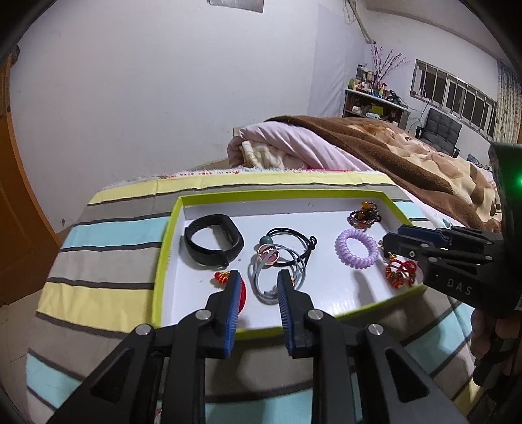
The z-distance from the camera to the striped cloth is 14.4 centimeters.
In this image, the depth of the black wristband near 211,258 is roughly 17.6 centimeters.
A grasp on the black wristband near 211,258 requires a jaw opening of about 5.3 centimeters.
